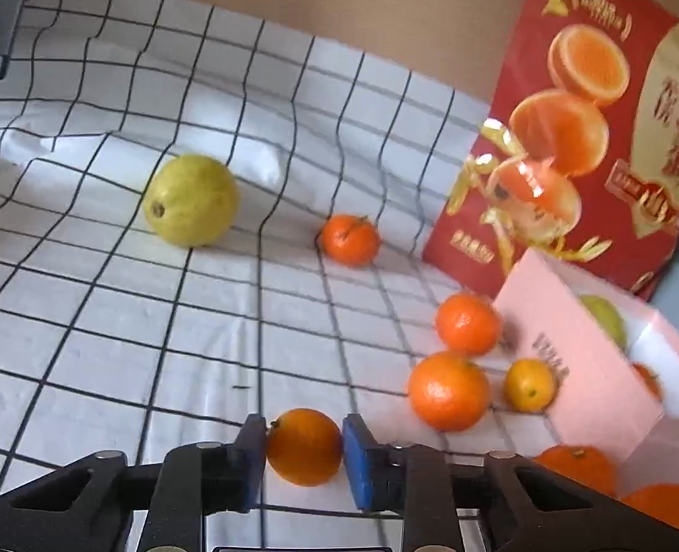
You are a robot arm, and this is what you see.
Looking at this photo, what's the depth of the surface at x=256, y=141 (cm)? around 34.1 centimetres
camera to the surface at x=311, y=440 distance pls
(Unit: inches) around 5.7 inches
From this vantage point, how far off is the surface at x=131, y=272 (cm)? around 24.8 centimetres
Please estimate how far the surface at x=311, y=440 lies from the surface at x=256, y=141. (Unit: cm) around 25.8 centimetres
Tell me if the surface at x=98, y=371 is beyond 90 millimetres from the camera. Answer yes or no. yes
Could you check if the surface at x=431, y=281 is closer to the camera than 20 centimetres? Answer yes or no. no
